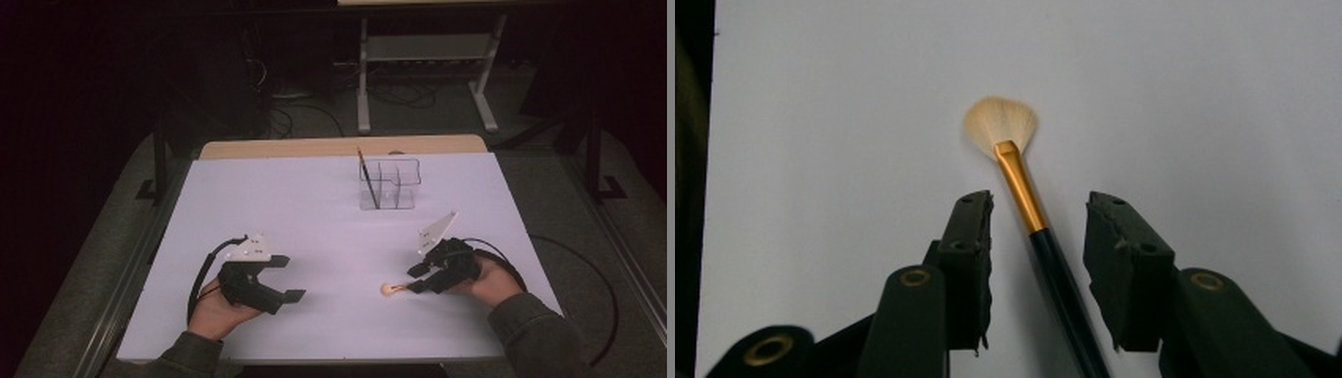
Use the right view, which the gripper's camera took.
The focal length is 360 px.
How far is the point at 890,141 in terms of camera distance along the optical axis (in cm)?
14.5

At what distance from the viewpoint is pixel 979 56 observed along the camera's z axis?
0.501 ft

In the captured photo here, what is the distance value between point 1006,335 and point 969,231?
57 mm

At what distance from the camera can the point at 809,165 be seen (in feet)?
0.475

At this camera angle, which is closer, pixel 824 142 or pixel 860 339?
pixel 860 339

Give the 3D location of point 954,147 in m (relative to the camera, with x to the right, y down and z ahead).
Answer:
(-0.021, -0.016, 0.141)

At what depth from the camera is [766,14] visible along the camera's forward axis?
172 millimetres

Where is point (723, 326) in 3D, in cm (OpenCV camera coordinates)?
(-10.4, 5.0, 12.8)

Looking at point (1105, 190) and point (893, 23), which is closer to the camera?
point (1105, 190)

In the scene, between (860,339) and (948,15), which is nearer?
(860,339)

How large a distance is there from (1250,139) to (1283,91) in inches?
0.95

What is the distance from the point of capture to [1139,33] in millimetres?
148

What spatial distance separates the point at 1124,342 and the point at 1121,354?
1.91 inches

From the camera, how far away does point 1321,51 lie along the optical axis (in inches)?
5.44

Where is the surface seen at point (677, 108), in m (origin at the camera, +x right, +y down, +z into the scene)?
(-0.246, -0.060, 0.262)

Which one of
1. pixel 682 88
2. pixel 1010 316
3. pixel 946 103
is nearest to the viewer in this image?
pixel 1010 316

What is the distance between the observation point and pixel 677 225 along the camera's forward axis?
0.787ft

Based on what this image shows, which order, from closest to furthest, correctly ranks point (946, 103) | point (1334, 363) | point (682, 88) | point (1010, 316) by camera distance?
1. point (1334, 363)
2. point (1010, 316)
3. point (946, 103)
4. point (682, 88)

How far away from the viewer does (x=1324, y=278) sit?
0.114m

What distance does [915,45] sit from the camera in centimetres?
15.8

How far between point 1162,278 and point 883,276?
9.6cm

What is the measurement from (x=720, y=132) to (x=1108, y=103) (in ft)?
0.542
